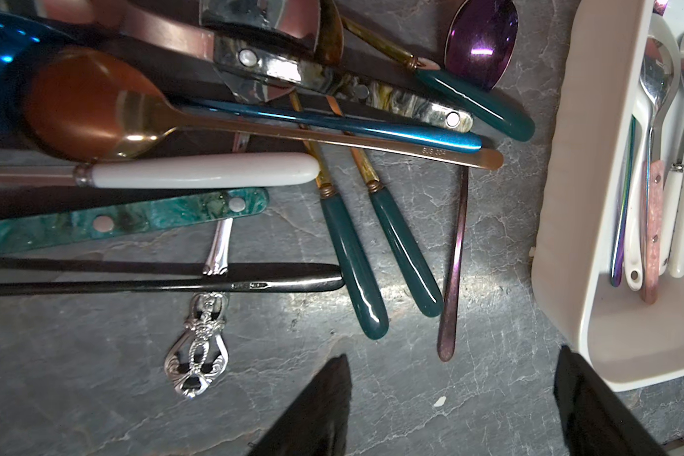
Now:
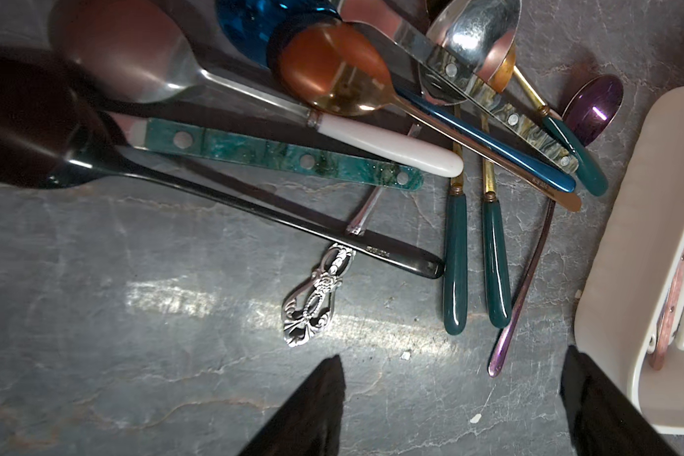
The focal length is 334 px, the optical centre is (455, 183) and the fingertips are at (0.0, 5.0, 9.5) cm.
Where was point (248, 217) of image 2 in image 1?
[79, 294]
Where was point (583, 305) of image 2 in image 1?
[536, 266]
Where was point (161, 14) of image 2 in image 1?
out of view
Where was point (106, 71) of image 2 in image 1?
out of view
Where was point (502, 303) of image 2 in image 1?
[428, 292]
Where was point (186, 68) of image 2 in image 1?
out of view
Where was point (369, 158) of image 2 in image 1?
[183, 195]
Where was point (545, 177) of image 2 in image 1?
[441, 142]
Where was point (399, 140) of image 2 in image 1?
[214, 164]
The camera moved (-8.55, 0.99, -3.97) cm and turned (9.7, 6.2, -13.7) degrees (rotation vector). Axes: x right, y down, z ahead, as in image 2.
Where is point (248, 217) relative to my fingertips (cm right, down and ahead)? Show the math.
Match in image 1: (79, 294)
Lens distortion: small
With the camera's turn undone = (79, 294) rotated by (-9.7, -6.2, 13.7) degrees = (-68, 263)
Disparity in x = -68 - 248 = -316 px
Pixels from centre = -68 - 455 = -523 px
Depth = (focal length * move right - pixels from centre * move ahead) / disparity = (334 * (-8.55) - (-523) * (-3.97)) / (-316) = (-2855.7 - 2076.31) / (-316) = -4932.01 / (-316) = 15.6 cm
Right of the camera = (x - centre x) * depth / focal length = (248 - 455) * 15.6 / 334 = -9.7 cm
Down from the camera = (y - centre y) * depth / focal length = (217 - 183) * 15.6 / 334 = 1.6 cm
Offset = (right, down, depth) - fingertips = (-9.7, 1.6, 15.6) - (0.0, 5.0, 9.5) = (-9.7, -3.4, 6.1) cm
Is that point where the fingertips would close? no
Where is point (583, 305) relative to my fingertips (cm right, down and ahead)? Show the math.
Match in image 1: (536, 266)
Lens distortion: small
With the camera's turn undone = (536, 266) rotated by (-9.7, -6.2, 13.7) degrees = (473, 340)
Disparity in x = 473 - 583 = -110 px
Pixels from centre = 473 - 455 = 18 px
Depth = (focal length * move right - pixels from centre * move ahead) / disparity = (334 * (-8.55) - 18 * (-3.97)) / (-110) = (-2855.7 - (-71.46)) / (-110) = -2784.24 / (-110) = 25.3 cm
Right of the camera ~ 9.7 cm
Down from the camera ~ 8.8 cm
Offset = (right, down, depth) - fingertips = (9.7, 8.8, 25.3) - (0.0, 5.0, 9.5) = (9.7, 3.8, 15.8) cm
Is that point where the fingertips would close? no
